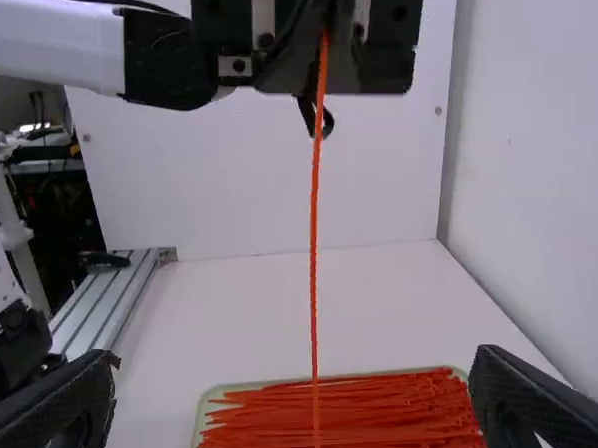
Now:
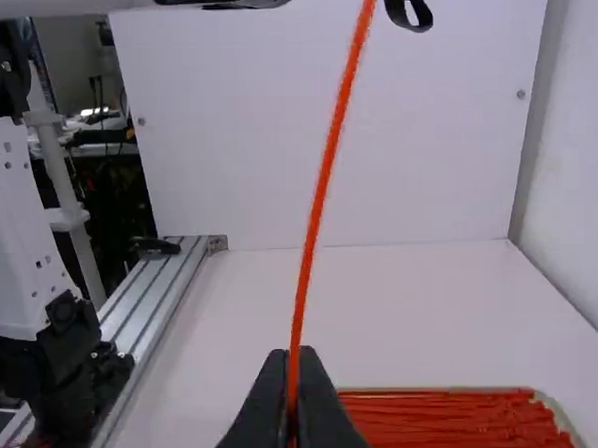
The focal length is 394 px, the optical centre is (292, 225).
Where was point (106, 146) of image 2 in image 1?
[49, 162]
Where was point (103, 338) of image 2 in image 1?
[53, 350]
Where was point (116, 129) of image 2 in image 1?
[59, 145]
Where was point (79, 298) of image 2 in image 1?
[30, 307]
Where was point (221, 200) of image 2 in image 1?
[170, 213]
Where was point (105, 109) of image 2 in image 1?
[47, 125]
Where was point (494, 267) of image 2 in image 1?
[424, 265]
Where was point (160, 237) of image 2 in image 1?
[109, 251]
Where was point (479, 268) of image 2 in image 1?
[411, 266]
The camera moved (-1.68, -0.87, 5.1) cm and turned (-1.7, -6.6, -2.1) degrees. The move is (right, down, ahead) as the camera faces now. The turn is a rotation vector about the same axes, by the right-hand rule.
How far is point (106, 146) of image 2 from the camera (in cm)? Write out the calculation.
In image 1: (49, 162)
Lens distortion: small
With the camera's turn undone = (49, 162) rotated by (1.7, 6.6, 2.1) degrees = (109, 147)
Disparity in x = 109 - 106 = 3 px, too small to triangulate
Depth by eye: about 169.2 cm
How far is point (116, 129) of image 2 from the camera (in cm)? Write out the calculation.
In image 1: (59, 145)
Lens distortion: small
With the camera's turn undone = (59, 145) rotated by (1.7, 6.6, 2.1) degrees = (118, 130)
Disparity in x = 118 - 116 = 2 px, too small to triangulate
Depth by eye: about 169.0 cm
